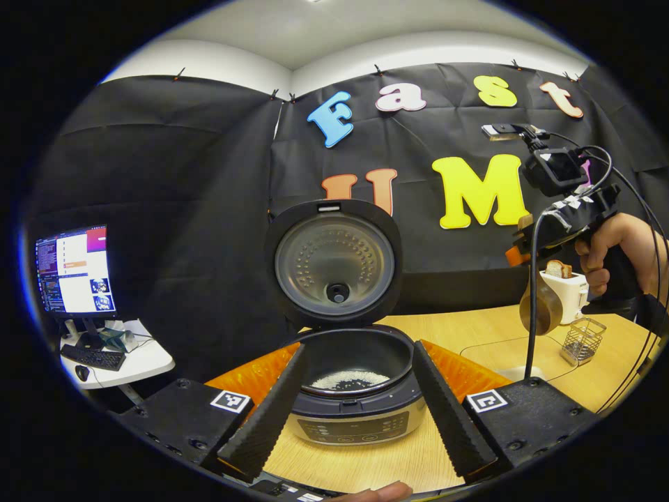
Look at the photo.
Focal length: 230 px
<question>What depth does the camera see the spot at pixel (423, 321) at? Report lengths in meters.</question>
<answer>about 0.675 m</answer>
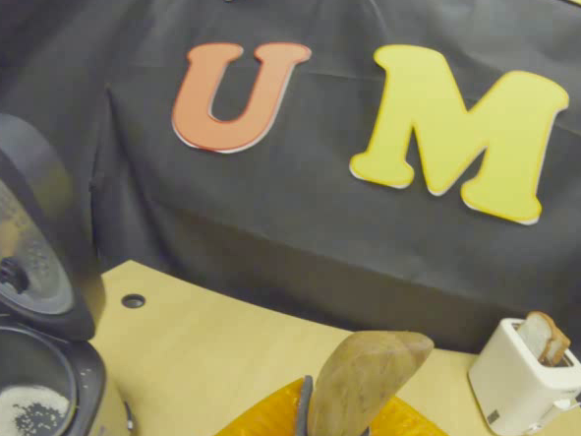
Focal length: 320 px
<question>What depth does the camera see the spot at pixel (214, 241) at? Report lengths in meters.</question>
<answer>about 0.722 m</answer>
